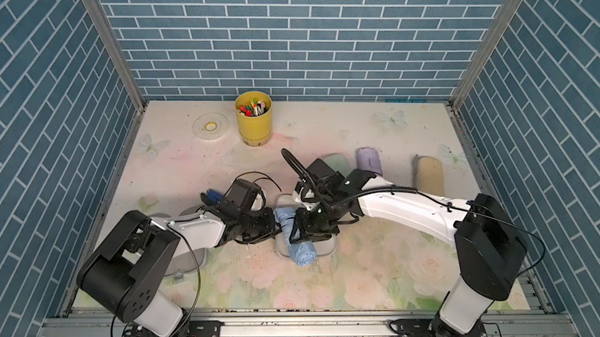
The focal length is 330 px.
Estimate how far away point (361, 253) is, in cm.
88.5
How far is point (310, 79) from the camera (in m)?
1.193
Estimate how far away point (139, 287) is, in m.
0.441
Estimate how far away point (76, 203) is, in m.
0.901
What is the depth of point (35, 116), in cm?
74.5
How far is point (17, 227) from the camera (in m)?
0.697
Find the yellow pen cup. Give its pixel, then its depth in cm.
(254, 107), 101.2 cm
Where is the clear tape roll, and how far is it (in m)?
(211, 125), 1.158 m
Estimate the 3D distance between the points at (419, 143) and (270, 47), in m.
0.596
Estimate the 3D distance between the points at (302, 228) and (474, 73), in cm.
86.4
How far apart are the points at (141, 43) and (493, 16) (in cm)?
110.3
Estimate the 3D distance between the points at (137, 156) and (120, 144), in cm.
9.9
